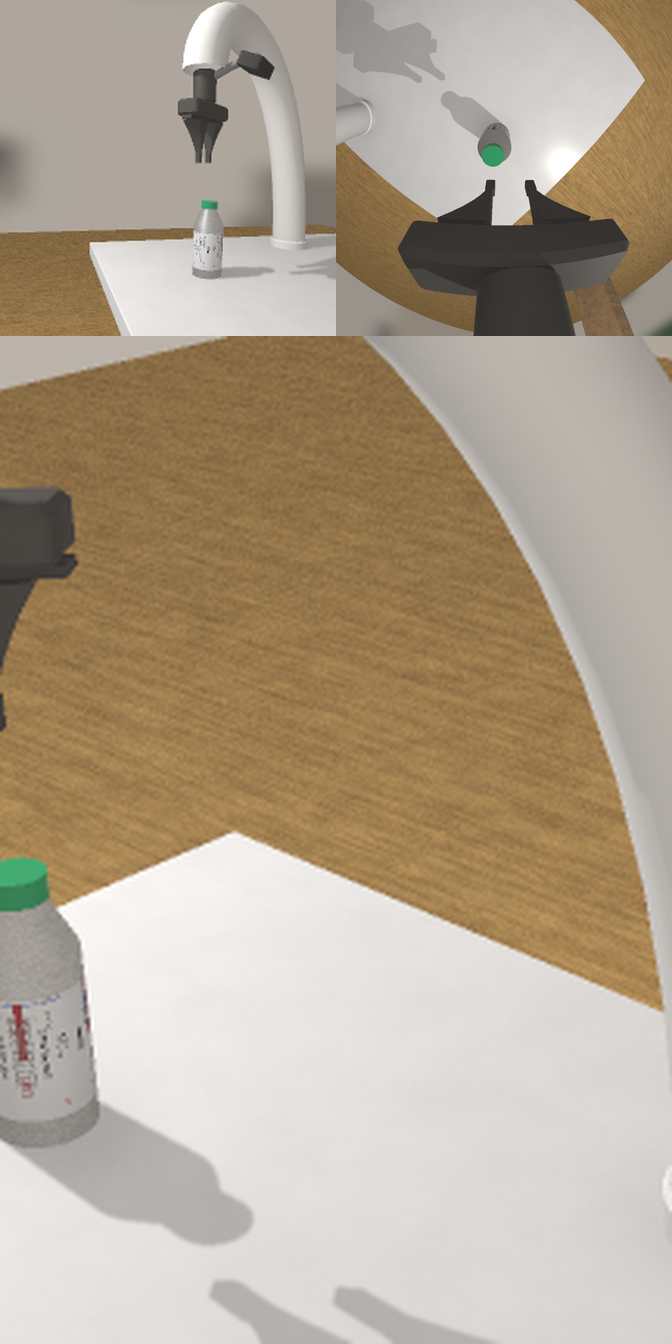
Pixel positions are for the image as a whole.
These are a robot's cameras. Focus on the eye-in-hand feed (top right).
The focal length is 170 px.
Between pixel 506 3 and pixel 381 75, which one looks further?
pixel 381 75

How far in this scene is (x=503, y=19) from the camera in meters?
0.259

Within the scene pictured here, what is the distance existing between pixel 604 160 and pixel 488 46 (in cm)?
131.0

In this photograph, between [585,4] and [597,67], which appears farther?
[585,4]

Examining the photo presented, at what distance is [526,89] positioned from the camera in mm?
319

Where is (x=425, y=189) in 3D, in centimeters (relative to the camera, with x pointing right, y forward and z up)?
(-19.8, 40.7, -5.5)

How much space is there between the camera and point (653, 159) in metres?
1.247

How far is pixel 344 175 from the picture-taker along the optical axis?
131.3 centimetres

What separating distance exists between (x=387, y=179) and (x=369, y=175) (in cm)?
134.0

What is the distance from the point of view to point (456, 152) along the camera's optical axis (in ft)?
1.212

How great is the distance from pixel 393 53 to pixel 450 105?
0.659 ft

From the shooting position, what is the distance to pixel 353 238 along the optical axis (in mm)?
1706

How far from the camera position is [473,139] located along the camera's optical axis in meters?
0.358

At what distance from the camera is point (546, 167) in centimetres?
38.4

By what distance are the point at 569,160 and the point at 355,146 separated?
0.567 m

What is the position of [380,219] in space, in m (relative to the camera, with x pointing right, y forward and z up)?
(-1.361, 1.521, -0.573)

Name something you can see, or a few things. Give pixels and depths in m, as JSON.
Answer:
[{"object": "bottle", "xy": [493, 149], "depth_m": 0.228}]

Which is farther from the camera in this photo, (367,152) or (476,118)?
(367,152)
